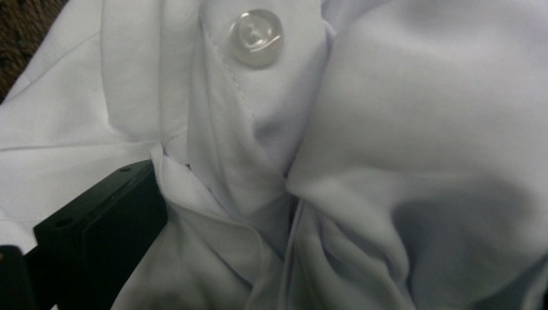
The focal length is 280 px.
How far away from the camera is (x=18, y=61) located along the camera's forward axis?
11.6 cm

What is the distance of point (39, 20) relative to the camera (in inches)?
4.98

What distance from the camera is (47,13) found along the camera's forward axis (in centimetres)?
12.6

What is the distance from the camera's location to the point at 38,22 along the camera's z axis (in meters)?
0.125
